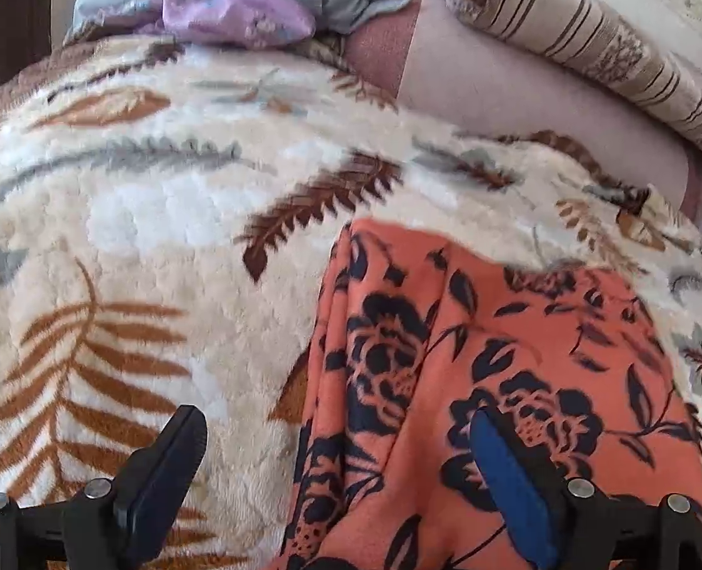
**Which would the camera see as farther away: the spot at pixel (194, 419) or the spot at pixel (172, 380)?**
spot at pixel (172, 380)

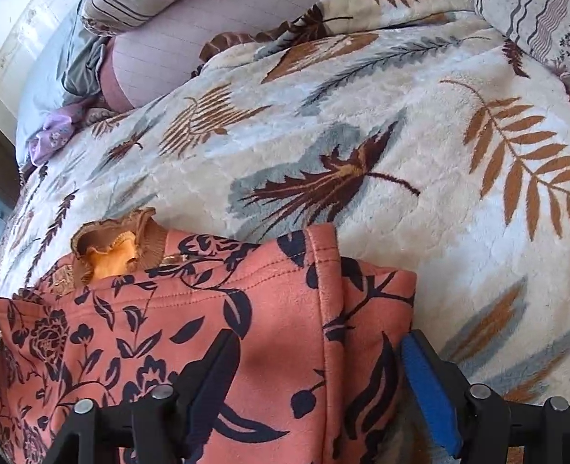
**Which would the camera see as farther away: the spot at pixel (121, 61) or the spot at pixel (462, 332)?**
spot at pixel (121, 61)

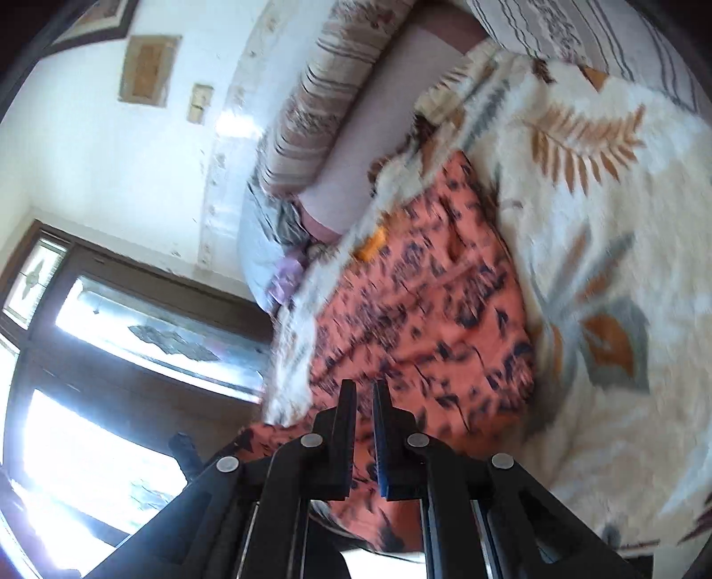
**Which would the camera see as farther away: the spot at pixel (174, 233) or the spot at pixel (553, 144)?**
spot at pixel (174, 233)

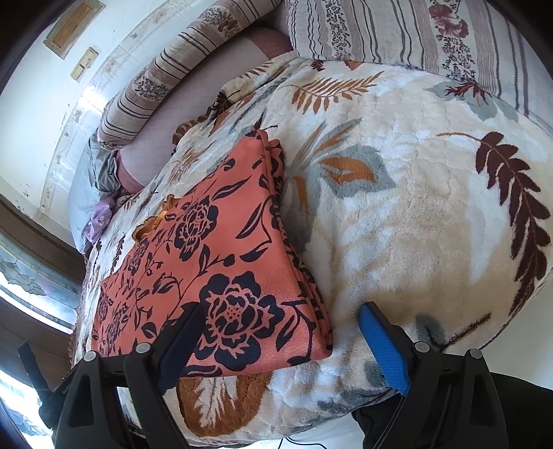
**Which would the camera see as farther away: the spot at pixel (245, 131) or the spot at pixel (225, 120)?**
spot at pixel (225, 120)

